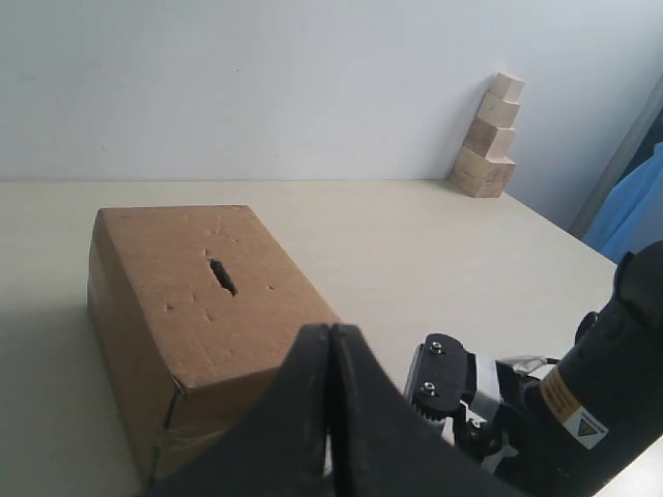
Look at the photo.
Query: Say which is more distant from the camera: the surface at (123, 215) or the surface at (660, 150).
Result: I think the surface at (660, 150).
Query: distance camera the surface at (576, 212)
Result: 154.0 cm.
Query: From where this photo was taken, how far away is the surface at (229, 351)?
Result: About 31.4 cm from the camera.
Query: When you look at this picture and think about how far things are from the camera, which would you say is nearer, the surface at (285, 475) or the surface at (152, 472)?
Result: The surface at (285, 475) sits closer.
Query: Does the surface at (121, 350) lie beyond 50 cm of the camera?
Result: no
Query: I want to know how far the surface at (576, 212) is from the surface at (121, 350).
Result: That's roughly 148.0 cm.
